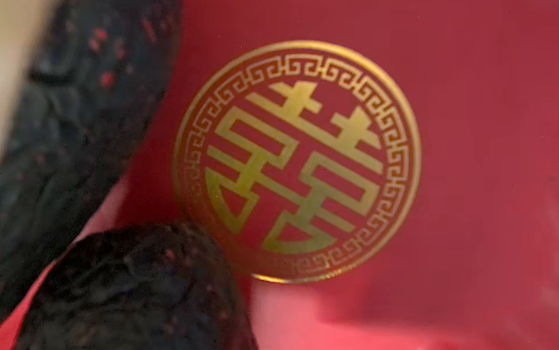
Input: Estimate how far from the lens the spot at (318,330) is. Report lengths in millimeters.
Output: Looks like 120mm.
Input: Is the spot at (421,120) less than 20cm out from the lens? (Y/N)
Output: Y
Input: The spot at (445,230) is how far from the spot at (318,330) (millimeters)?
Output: Estimated: 42mm.
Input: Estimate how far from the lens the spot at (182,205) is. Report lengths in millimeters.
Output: The depth is 104mm.
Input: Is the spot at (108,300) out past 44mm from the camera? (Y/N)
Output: Y
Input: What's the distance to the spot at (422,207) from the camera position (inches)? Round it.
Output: It's about 4in away.
